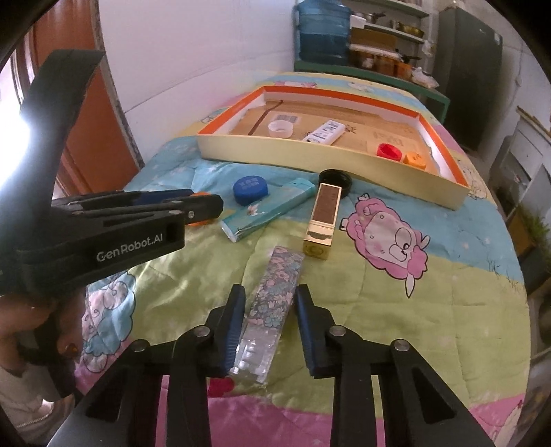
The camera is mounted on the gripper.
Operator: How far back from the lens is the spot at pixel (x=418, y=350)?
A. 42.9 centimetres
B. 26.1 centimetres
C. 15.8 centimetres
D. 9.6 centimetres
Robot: D
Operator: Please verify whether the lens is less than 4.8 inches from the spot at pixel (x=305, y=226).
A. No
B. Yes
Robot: A
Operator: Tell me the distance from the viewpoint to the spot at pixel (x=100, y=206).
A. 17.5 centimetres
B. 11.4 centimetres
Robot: B
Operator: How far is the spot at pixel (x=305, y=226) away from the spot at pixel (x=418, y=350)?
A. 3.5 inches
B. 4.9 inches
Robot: B
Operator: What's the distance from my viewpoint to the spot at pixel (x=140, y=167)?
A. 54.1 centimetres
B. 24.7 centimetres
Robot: B
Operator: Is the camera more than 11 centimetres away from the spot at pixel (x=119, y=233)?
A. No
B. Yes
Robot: A
